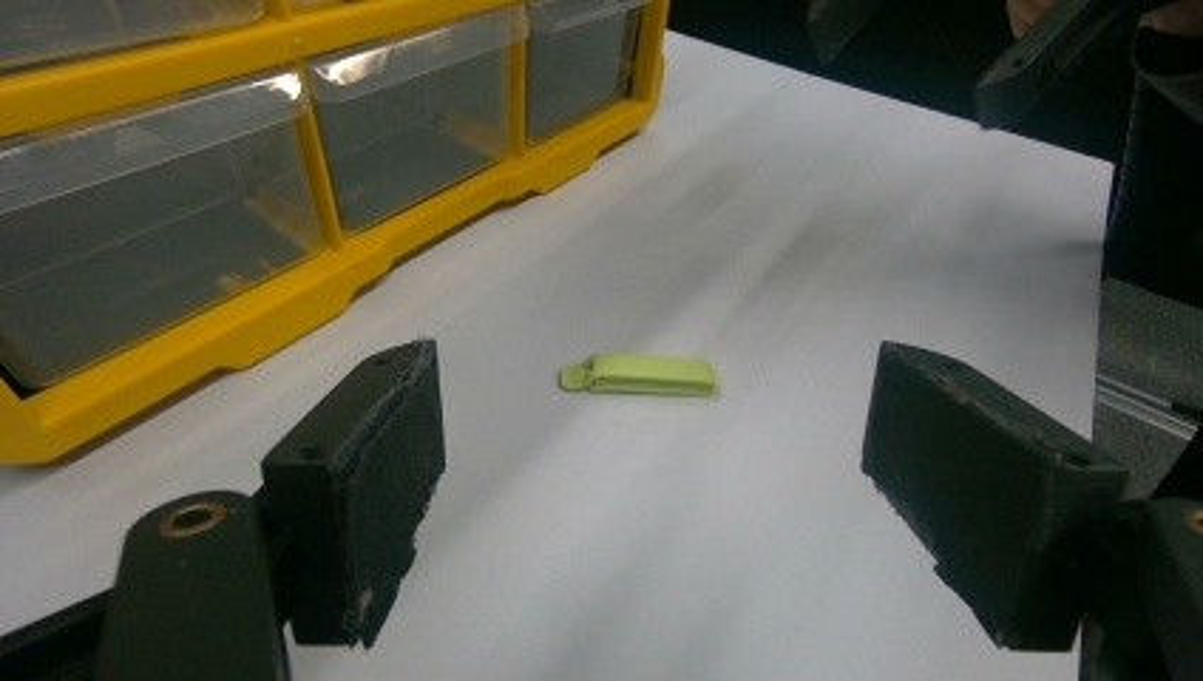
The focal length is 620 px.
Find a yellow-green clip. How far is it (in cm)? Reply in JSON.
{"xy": [617, 373], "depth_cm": 25.9}
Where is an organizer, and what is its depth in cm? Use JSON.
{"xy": [253, 157], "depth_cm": 22.8}
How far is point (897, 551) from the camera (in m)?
0.226
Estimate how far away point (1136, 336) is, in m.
1.327
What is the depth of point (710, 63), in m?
0.552
